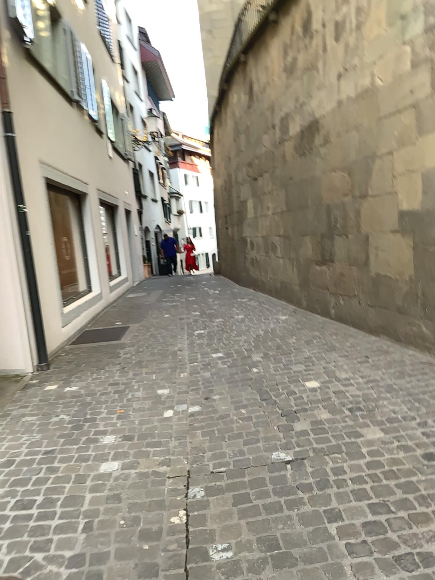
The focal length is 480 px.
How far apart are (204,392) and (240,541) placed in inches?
68.5

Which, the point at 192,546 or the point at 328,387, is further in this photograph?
the point at 328,387

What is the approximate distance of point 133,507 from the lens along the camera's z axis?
2.24 meters

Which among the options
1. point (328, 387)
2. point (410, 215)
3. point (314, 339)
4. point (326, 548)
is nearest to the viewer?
point (326, 548)

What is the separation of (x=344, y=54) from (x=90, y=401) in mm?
3985

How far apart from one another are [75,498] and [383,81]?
3885 mm

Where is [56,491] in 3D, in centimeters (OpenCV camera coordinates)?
(-80, 104, 241)

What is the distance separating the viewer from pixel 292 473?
2.34m

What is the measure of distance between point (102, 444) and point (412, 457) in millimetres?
1734

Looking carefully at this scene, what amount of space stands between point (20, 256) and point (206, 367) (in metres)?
2.11

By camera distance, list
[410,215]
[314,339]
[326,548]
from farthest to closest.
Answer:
[314,339]
[410,215]
[326,548]

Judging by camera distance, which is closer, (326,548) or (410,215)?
(326,548)

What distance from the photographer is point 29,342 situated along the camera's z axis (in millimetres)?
4629

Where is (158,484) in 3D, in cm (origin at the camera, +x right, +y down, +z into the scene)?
(-29, 100, 241)

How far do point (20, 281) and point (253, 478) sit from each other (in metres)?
3.21

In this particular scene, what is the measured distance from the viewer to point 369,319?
4605mm

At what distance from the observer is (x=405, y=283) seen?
13.3 feet

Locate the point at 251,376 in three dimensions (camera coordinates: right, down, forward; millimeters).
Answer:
(277, 730, 3818)

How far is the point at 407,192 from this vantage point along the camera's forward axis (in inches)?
154

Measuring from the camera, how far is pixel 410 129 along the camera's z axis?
3820 mm

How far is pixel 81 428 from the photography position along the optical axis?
3.15 meters

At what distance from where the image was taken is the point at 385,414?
2.82 metres

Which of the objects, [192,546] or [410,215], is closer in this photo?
[192,546]
